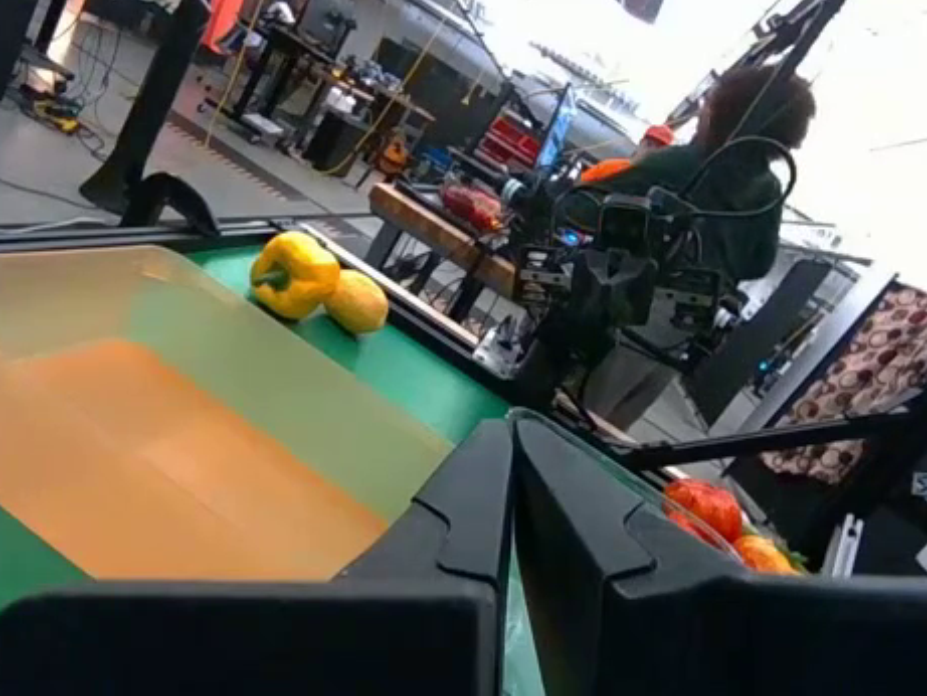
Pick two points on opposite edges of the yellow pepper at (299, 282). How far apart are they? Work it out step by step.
True size ≈ 6.9 cm
Edges: (264, 250), (321, 301)
Size in the image = √((321 - 264)² + (301 - 250)²) = 76 px
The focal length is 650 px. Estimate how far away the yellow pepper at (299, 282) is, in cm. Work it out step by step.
Distance from the camera = focal length · true size / size in the image = 650 · 6.9 / 76 = 59.0 cm
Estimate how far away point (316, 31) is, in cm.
501.0
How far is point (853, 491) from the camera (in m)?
0.721
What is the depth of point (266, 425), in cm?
42.8
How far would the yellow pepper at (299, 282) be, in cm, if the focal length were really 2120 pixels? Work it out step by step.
Distance from the camera = focal length · true size / size in the image = 2120 · 6.9 / 76 = 192.5 cm
